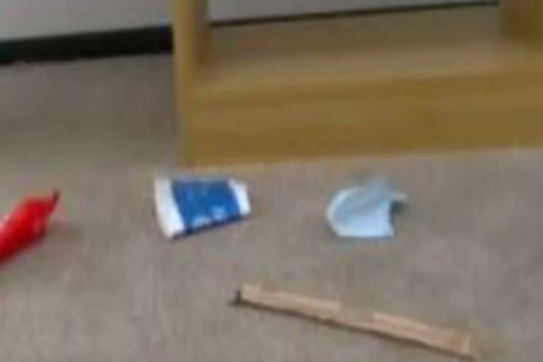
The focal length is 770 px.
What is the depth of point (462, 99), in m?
1.116
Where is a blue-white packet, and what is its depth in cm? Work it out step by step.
Position in the image: (188, 204)
Opposite edges: (155, 207), (249, 207)
Span in the image = 249 - 155 = 94 px
Actual span ≈ 12.5 cm
Depth = focal length × actual span / span in the image = 770 × 12.5 / 94 = 102.4 cm
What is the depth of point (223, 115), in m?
1.155
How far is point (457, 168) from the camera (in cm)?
108.0
